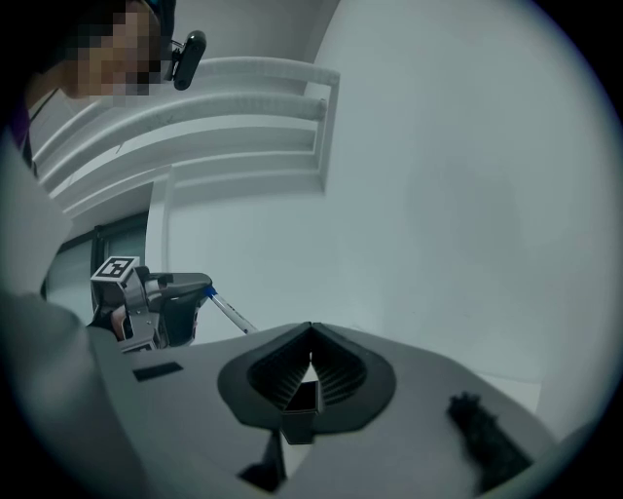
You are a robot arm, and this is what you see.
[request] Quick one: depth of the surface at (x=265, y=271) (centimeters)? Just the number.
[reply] 70.6
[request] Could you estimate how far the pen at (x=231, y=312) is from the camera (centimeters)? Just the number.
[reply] 18.9
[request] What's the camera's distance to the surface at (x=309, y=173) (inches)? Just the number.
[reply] 36.3
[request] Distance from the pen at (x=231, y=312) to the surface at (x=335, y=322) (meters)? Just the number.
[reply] 0.682
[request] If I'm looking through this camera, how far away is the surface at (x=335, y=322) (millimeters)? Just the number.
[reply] 748
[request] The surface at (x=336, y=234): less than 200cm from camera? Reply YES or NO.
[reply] YES
